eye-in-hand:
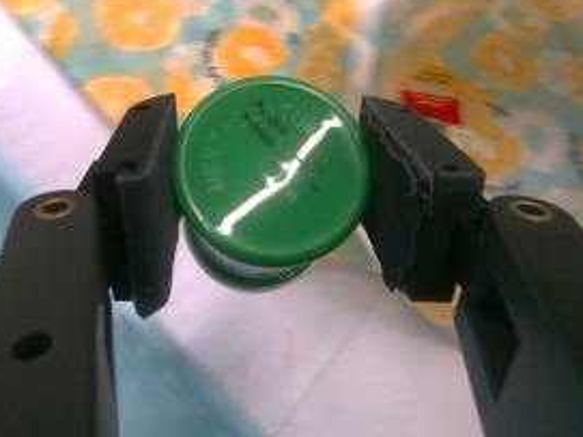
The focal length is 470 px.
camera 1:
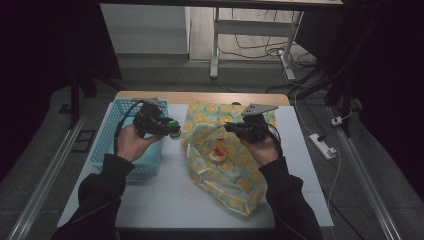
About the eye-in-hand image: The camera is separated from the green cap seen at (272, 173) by 8.6 cm.
